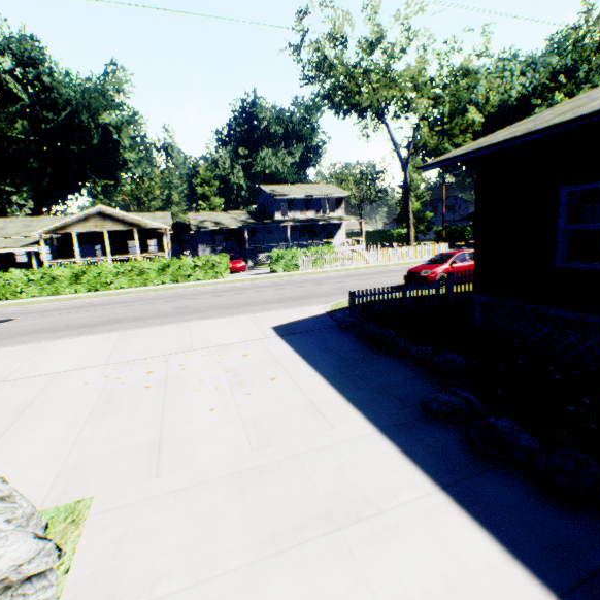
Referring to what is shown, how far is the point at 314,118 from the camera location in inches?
2272

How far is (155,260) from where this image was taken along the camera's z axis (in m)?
23.3

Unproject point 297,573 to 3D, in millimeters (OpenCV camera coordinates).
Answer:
(-24, 2413, 3008)

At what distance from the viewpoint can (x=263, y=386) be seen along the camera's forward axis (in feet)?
22.0

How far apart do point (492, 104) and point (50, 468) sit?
35.9m

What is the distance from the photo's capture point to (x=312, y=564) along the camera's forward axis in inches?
121

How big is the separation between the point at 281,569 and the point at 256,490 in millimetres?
1025

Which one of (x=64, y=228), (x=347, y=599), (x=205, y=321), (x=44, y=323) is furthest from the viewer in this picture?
(x=64, y=228)

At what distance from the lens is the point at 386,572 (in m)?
2.97

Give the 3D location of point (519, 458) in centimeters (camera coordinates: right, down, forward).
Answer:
(261, 188, 401)

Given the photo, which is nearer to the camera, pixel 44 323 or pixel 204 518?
pixel 204 518

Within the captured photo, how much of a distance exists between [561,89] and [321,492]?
8135 centimetres

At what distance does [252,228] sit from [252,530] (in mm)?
40774

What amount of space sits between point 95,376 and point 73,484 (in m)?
3.97

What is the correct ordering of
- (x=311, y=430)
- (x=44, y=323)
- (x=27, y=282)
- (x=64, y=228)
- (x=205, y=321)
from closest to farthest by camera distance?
(x=311, y=430), (x=205, y=321), (x=44, y=323), (x=27, y=282), (x=64, y=228)

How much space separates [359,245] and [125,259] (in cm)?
2722

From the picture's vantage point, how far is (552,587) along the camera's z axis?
277 cm

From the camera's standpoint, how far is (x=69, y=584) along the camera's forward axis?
10.0 ft

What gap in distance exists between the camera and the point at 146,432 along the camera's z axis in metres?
5.34

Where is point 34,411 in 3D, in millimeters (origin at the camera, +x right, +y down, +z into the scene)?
(-4978, 2083, 6262)

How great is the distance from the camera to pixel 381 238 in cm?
6839

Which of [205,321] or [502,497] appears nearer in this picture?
[502,497]

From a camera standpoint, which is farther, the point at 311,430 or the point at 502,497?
the point at 311,430
